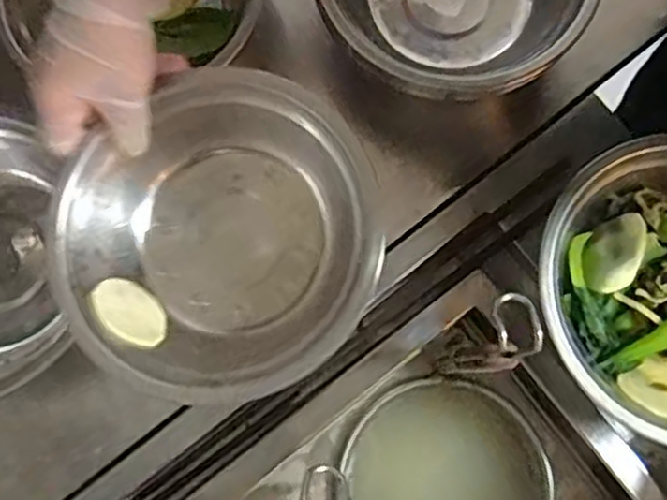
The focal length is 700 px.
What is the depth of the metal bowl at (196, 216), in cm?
43.8
